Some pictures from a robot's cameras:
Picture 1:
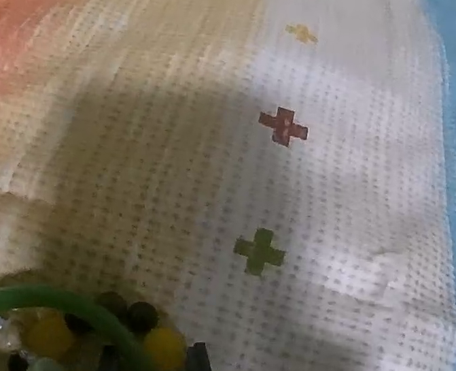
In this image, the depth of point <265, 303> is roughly 12.9cm.
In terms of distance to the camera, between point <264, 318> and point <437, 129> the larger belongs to point <437, 129>.
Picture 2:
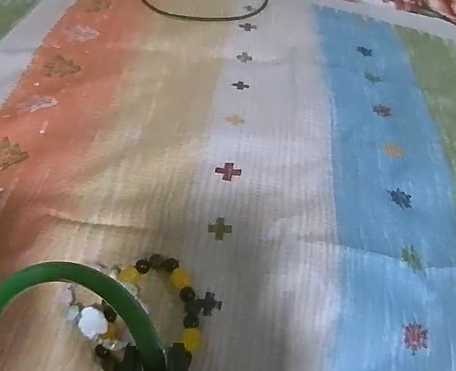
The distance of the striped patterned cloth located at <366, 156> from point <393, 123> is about 6.5cm.
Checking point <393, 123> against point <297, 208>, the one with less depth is point <297, 208>.
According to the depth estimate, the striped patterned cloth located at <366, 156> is 34.7cm from the camera.
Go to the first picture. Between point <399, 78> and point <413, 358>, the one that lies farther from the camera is point <399, 78>.
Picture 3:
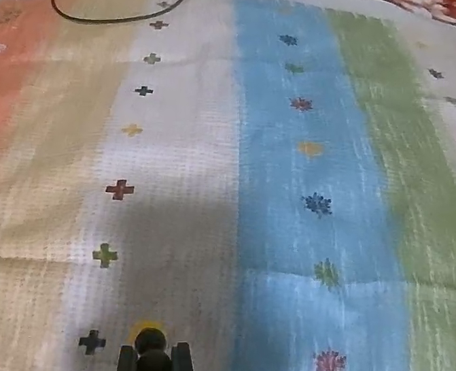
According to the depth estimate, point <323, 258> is 26.5cm from the camera.
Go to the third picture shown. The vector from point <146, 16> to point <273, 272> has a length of 33.7cm.
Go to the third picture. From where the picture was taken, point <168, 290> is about 24.0cm away.
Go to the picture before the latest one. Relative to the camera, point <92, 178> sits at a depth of 31.3cm.
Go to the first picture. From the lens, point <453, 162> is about 18.3cm away.
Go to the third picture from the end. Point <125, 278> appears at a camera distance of 12.3cm.
